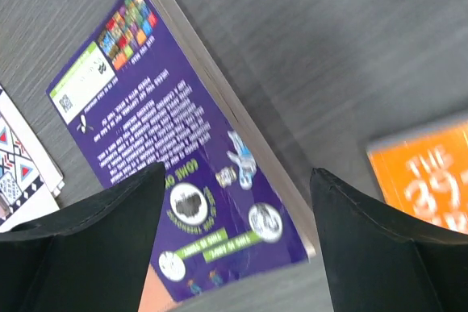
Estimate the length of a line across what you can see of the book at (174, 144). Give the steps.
Actual size ≈ 19.8 cm
Edge pixels: (117, 1), (230, 282)
Size in the image = sqrt((230 - 117)^2 + (282 - 1)^2) = 303 px
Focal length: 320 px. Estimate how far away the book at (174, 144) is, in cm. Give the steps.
Depth = focal length * actual size / size in the image = 320 * 19.8 / 303 = 20.9 cm
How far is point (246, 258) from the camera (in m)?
0.200
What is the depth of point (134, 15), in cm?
19.8
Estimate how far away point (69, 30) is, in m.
0.249
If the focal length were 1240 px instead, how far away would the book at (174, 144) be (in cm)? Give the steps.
Depth = focal length * actual size / size in the image = 1240 * 19.8 / 303 = 81.0 cm
